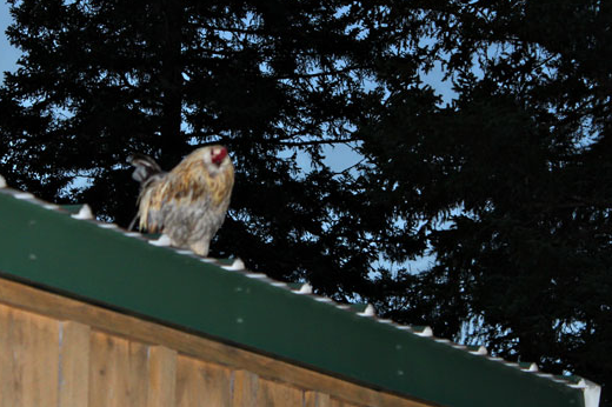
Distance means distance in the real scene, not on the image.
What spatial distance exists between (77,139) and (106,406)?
2030 centimetres

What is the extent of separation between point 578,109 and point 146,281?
53.8ft

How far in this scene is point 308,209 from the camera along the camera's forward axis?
2450 cm

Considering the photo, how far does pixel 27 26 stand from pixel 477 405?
69.0 feet

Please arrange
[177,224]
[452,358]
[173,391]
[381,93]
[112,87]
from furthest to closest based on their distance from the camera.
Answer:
[112,87]
[381,93]
[177,224]
[452,358]
[173,391]

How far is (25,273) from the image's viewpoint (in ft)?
13.2

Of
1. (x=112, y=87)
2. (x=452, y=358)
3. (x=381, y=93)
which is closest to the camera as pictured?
(x=452, y=358)

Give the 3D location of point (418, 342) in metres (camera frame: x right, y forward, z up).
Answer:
(0.47, 5.71, -0.59)

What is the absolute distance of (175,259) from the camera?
453 cm

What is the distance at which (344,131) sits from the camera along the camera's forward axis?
25.3 metres

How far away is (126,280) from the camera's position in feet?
14.3

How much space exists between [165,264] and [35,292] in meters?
0.49

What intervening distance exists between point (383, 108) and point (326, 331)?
14.2 metres

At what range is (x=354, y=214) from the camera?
24.8 m

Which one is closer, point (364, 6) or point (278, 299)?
point (278, 299)

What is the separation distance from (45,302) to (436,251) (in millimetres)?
17650

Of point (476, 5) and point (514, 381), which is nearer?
point (514, 381)

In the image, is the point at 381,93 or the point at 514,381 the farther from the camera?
the point at 381,93

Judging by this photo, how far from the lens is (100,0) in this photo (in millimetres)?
25539

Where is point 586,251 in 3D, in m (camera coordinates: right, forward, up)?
(3.57, 17.20, -0.60)

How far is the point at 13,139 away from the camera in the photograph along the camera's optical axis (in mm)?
25124

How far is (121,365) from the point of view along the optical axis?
4.48 metres

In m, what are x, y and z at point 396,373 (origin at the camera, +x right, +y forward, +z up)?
(0.37, 5.59, -0.70)
